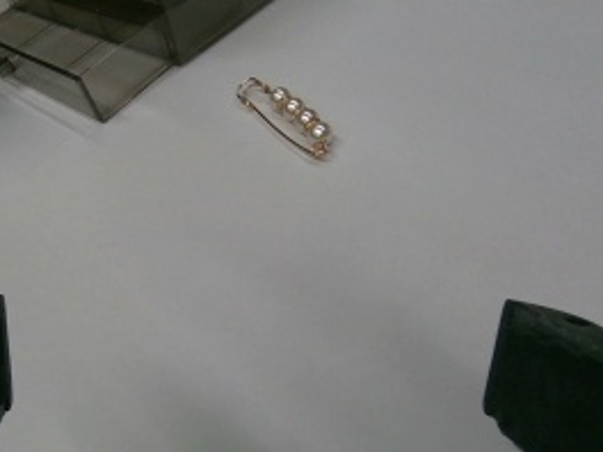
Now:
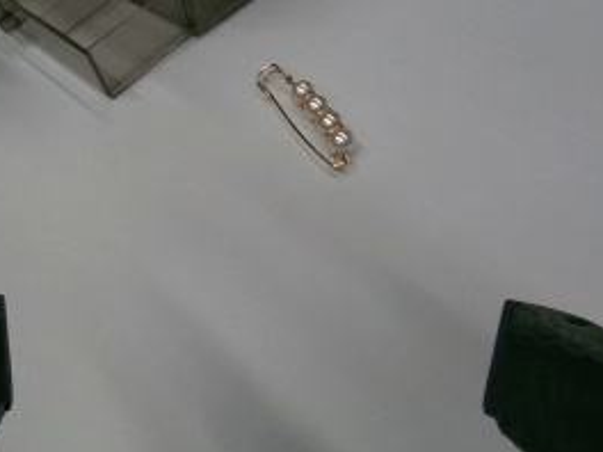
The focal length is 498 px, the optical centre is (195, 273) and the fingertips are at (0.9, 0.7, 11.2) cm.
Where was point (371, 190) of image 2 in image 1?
[353, 177]
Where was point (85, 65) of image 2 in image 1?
[77, 94]
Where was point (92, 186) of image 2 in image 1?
[87, 196]
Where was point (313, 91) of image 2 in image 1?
[289, 95]
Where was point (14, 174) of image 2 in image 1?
[13, 194]
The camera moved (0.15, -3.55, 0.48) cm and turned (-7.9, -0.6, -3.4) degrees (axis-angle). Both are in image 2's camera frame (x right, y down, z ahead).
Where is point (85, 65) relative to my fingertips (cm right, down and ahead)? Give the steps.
Same point in image 1: (77, 94)
Lens distortion: small
Without the rotation = (77, 94) rotated by (7.9, 0.6, 3.4) degrees = (89, 5)
Disparity in y = 5 - 65 = -60 px
Pixels from centre = 5 - 273 = -268 px
Depth = (focal length * move down - pixels from centre * move ahead) / disparity = (498 * (-3.55) - (-268) * 0.48) / (-60) = (-1767.9 - (-128.64)) / (-60) = -1639.26 / (-60) = 27.3 cm
Right of the camera = (x - centre x) * depth / focal length = (85 - 195) * 27.3 / 498 = -6.0 cm
Down from the camera = (y - centre y) * depth / focal length = (65 - 273) * 27.3 / 498 = -11.4 cm
Offset = (right, down, depth) - fingertips = (-6.0, -11.4, 27.3) - (0.9, 0.7, 11.2) = (-6.9, -12.1, 16.1) cm
Would the fingertips close on that exact spot? no
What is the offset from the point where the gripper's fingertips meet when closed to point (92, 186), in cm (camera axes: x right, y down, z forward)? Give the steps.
Same point in image 1: (87, 196)
Lens distortion: small
Without the rotation = (87, 196) rotated by (7.9, 0.6, 3.4) degrees = (96, 118)
Disparity in y = 118 - 186 = -68 px
Pixels from centre = 118 - 273 = -155 px
Depth = (focal length * move down - pixels from centre * move ahead) / disparity = (498 * (-3.55) - (-155) * 0.48) / (-68) = (-1767.9 - (-74.4)) / (-68) = -1693.5 / (-68) = 24.9 cm
Right of the camera = (x - centre x) * depth / focal length = (92 - 195) * 24.9 / 498 = -5.1 cm
Down from the camera = (y - centre y) * depth / focal length = (186 - 273) * 24.9 / 498 = -4.3 cm
Offset = (right, down, depth) - fingertips = (-5.1, -4.3, 24.9) - (0.9, 0.7, 11.2) = (-6.0, -5.0, 13.7) cm
Would the fingertips close on that exact spot? no
